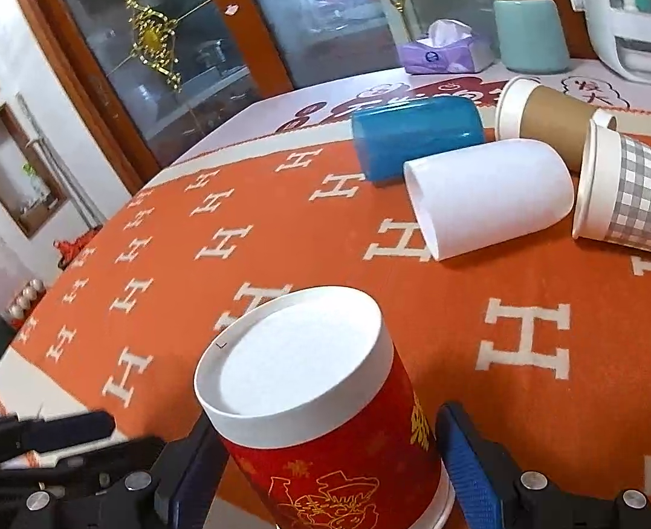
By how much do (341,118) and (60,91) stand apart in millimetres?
1498

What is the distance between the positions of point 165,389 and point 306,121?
1.503ft

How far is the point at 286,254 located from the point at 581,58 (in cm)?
66.2

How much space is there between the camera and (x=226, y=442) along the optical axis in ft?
0.288

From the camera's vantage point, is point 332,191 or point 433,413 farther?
point 332,191

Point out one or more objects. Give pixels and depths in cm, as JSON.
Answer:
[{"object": "orange H-patterned cloth", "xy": [530, 298], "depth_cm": 17.4}]

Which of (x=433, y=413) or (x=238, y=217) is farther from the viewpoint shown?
(x=238, y=217)

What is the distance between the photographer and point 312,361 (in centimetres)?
8.9

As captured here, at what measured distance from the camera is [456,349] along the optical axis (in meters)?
0.170

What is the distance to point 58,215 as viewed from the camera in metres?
1.376

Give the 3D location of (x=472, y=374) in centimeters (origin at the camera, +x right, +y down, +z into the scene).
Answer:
(6.8, 4.9, 15.6)

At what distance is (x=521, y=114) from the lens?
233 mm

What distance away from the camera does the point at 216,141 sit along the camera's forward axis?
0.691 m

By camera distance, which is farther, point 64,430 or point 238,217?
point 238,217

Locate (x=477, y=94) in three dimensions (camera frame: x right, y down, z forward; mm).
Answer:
(199, -236, 434)

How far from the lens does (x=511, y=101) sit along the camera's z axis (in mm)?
237

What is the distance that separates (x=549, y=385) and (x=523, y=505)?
94 mm

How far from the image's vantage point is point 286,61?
0.798m
